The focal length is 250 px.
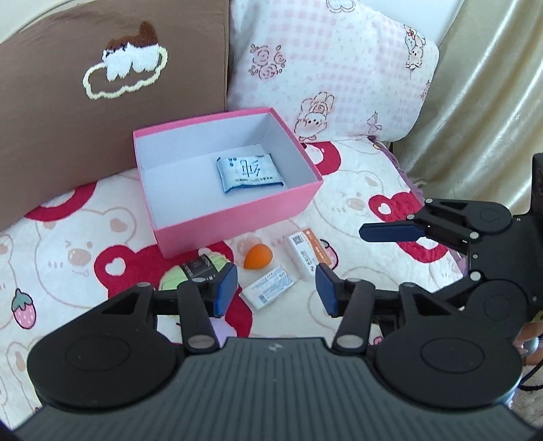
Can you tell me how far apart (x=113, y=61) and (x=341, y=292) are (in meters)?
0.447

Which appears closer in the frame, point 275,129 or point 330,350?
point 330,350

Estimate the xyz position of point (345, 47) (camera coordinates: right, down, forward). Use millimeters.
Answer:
(159, -356, 459)

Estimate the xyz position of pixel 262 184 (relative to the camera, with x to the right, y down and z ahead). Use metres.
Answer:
(-0.022, -0.050, 0.507)

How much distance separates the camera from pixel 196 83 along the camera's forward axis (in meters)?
0.399

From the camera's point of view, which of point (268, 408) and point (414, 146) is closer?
point (268, 408)

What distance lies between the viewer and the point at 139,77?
0.334m

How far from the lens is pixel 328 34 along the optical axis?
42.4cm

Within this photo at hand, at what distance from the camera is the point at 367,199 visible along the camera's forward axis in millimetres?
574

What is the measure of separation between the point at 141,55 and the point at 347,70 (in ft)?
1.438

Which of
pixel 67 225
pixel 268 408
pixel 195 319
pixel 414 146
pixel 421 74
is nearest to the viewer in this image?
pixel 268 408

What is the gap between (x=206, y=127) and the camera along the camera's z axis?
0.459 meters

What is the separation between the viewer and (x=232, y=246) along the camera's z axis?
17.41 inches

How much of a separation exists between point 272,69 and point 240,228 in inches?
12.37

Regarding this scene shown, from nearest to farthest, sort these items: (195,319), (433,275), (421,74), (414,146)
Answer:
(195,319) < (433,275) < (421,74) < (414,146)

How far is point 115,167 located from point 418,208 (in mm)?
723

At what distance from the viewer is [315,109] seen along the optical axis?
1.840ft

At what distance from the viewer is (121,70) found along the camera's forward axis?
31.2cm

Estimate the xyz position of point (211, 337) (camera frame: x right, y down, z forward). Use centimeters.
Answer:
(-1.7, 3.5, 6.2)

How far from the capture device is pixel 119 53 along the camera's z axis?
11.65 inches

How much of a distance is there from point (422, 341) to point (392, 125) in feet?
2.552

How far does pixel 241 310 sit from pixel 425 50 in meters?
0.795
